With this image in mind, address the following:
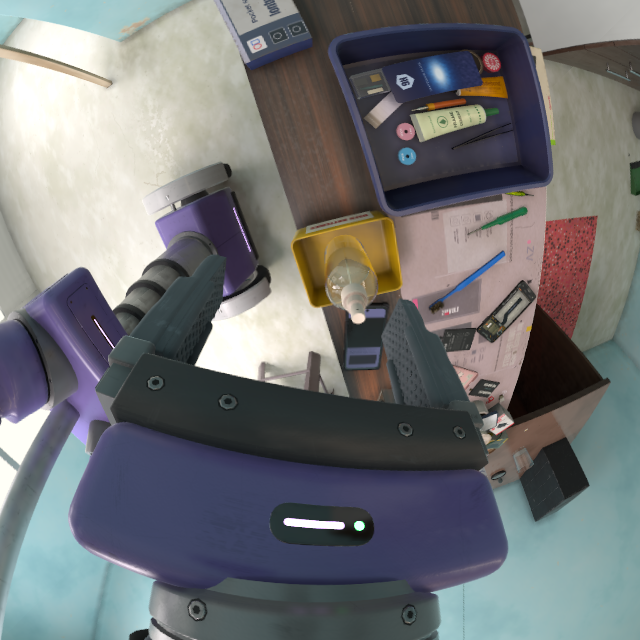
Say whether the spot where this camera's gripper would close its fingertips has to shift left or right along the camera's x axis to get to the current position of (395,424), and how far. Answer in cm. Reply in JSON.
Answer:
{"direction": "right", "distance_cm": 2.5}

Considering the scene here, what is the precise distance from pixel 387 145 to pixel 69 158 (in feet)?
5.242

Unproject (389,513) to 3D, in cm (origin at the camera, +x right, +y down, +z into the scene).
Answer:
(1.4, 3.8, 4.5)

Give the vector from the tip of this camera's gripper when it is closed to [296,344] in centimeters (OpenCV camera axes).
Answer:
(-12.4, 14.7, 139.9)

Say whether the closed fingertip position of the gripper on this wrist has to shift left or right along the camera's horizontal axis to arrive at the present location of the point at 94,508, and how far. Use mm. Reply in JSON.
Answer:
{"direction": "left", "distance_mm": 32}

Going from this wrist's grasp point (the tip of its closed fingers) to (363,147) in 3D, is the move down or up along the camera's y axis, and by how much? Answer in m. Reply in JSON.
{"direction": "up", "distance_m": 0.201}

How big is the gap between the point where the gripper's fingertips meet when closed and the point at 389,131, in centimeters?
34.2

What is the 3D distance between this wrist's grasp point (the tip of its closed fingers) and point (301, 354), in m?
1.459

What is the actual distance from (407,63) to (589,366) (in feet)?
4.492

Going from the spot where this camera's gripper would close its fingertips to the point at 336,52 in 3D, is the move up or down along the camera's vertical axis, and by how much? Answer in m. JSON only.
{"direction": "up", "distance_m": 0.305}

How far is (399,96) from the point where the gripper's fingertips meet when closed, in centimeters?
34.8

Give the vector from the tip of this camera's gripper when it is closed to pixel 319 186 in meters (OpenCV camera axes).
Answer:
(0.005, -0.191, 0.244)

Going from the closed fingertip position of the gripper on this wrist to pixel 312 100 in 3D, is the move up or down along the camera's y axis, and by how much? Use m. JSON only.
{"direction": "up", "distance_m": 0.302}

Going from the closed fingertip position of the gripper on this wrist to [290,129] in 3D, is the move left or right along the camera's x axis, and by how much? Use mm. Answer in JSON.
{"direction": "left", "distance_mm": 37}

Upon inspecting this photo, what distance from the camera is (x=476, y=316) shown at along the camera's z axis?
53.3cm

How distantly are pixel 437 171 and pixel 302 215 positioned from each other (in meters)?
0.227

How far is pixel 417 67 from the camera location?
265 millimetres

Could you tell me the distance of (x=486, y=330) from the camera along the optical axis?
0.549 meters

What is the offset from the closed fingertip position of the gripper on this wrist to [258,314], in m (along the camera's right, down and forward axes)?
(-0.312, -0.017, 1.286)

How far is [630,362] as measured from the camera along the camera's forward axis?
1.329m
